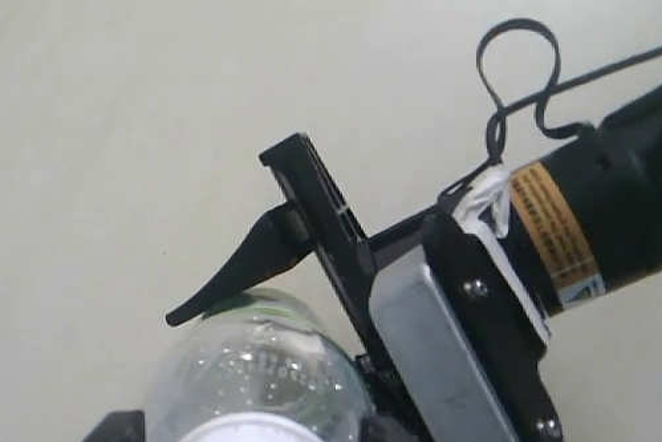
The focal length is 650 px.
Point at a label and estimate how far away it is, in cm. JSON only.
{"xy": [547, 215], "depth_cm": 23.7}
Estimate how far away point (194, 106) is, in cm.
39.5
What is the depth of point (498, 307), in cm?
19.1
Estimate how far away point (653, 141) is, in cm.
22.1
